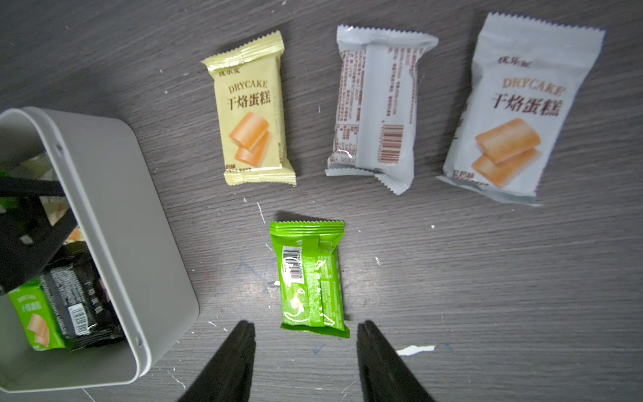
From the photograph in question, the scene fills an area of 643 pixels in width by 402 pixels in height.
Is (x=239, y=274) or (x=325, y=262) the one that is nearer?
(x=325, y=262)

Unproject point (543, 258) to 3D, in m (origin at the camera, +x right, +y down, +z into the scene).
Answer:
(0.144, 0.033, 0.140)

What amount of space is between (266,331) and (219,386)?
0.15m

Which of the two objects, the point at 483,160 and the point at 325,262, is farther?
the point at 325,262

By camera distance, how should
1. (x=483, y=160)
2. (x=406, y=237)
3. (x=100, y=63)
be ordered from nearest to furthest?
(x=483, y=160) → (x=406, y=237) → (x=100, y=63)

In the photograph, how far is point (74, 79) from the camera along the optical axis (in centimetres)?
19.3

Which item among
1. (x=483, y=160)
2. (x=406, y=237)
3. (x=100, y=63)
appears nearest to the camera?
(x=483, y=160)

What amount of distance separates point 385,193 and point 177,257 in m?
0.18

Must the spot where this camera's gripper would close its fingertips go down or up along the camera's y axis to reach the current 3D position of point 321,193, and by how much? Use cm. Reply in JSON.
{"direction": "up", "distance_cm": 5.6}

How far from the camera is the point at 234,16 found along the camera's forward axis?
15.3 centimetres

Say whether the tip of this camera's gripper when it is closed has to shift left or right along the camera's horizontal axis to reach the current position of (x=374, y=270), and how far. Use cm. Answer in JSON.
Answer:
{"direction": "right", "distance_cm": 4.5}

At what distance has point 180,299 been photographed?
19.1 cm

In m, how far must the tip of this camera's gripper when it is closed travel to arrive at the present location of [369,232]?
0.08

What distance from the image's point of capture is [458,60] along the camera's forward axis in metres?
0.13

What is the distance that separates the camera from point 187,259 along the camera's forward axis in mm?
203

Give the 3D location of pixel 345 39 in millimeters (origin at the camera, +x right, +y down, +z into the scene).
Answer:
(19, -89, 133)

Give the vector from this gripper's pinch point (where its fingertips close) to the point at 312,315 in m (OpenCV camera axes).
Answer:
(-0.001, 0.028, 0.073)

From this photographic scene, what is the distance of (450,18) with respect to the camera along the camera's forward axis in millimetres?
127

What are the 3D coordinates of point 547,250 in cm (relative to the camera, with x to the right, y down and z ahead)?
(14.5, 2.8, 13.9)

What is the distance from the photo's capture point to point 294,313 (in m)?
0.17

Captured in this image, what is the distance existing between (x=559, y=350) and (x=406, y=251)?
0.11 metres

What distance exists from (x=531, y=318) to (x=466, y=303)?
0.129 ft

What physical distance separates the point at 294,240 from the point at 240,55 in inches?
4.72

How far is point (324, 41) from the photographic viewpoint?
144mm

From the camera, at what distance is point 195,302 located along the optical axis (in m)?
0.21

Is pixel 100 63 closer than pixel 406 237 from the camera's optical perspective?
No

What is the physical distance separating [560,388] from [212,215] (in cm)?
27.5
